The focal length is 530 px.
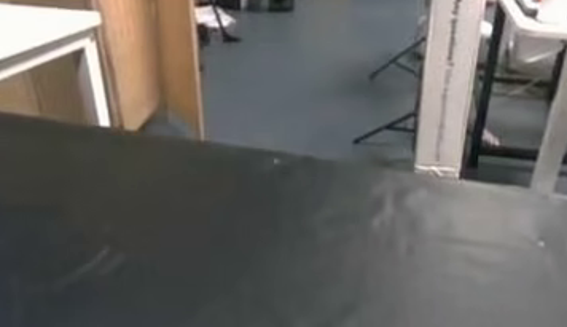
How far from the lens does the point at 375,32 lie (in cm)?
444.0

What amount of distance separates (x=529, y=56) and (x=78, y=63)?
2862 mm

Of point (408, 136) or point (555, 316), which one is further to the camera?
point (408, 136)

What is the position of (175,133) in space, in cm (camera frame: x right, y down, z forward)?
(-49.6, -13.4, 250.6)

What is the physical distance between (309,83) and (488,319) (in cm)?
305.3

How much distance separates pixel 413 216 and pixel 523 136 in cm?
238.7

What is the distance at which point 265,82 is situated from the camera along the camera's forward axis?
339.1cm

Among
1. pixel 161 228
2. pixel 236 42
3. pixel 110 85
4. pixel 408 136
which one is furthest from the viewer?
pixel 236 42

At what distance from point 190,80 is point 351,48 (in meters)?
1.939

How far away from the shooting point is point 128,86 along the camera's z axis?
91.19 inches

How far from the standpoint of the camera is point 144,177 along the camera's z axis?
22.27 inches

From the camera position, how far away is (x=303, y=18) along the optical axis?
487.5 cm

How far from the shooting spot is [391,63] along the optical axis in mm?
3465

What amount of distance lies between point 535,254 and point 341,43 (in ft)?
12.600

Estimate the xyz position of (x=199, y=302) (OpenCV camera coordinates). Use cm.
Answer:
(-6.3, 10.5, 39.4)

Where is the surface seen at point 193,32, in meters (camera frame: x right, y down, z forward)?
(-0.371, -0.537, 2.288)

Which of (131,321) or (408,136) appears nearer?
(131,321)

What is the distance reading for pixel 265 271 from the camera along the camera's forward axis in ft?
1.391

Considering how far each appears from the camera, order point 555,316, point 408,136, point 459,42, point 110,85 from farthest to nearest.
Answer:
point 408,136
point 110,85
point 459,42
point 555,316

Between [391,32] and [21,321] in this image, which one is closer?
[21,321]

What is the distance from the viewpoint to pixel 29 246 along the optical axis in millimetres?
460

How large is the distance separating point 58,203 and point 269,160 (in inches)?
8.74

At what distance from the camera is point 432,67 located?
3.928 feet
